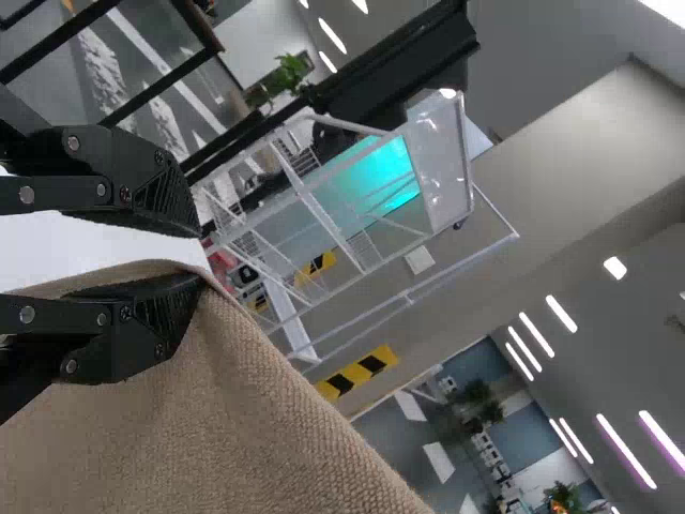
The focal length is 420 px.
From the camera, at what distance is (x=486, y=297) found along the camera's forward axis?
2.004 m

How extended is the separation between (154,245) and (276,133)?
34.73 inches

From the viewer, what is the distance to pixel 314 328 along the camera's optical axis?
2258 millimetres

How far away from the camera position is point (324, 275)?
7.700 feet

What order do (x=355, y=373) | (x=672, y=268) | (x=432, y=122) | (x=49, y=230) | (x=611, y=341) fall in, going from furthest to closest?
(x=611, y=341), (x=672, y=268), (x=355, y=373), (x=432, y=122), (x=49, y=230)

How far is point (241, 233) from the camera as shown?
1214mm

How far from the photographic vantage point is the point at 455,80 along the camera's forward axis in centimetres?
194.5

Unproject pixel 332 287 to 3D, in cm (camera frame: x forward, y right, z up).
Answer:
(230.8, -5.2, -19.0)

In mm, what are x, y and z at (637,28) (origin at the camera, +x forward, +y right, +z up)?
(2130, 1513, 1150)

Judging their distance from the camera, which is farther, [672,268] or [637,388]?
[637,388]

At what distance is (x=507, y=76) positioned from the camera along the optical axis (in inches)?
148.40

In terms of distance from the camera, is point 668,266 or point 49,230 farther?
point 668,266

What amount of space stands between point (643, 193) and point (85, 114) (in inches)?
120.08

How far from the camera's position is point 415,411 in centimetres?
725.9

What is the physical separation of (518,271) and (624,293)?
260.5 centimetres

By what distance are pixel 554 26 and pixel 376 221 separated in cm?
186.9

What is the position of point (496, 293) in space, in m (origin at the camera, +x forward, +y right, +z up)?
(2.005, 0.737, -0.197)

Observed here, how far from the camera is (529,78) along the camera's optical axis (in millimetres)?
3445

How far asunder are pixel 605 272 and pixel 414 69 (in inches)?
127.50

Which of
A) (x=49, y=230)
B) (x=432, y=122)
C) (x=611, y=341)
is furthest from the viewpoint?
(x=611, y=341)

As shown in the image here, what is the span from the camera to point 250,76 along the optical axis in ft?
35.087

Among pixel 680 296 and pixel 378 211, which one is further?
pixel 680 296

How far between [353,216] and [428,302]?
585 millimetres
